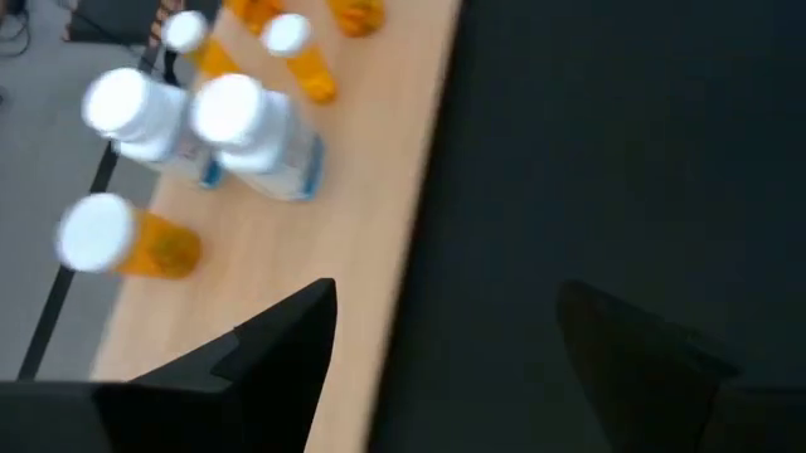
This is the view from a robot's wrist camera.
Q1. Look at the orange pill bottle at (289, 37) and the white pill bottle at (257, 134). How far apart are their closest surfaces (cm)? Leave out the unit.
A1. 2.9

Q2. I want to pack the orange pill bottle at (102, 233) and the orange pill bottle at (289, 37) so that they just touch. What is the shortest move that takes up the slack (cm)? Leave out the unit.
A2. 11.8

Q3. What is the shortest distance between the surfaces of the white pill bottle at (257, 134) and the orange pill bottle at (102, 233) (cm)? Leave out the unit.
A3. 5.5

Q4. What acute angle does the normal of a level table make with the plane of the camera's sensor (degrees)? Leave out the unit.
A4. 72

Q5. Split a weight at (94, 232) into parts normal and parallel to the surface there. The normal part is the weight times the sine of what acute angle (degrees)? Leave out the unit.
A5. 86

